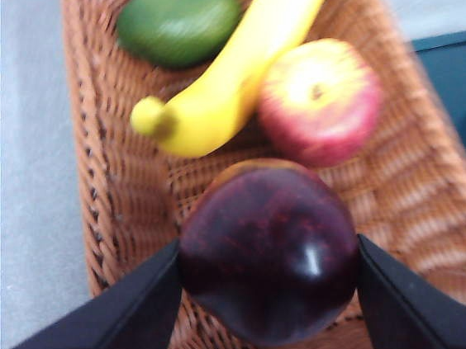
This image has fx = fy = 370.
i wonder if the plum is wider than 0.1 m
No.
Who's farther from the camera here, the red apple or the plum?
The red apple.
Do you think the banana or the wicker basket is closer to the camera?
The wicker basket.
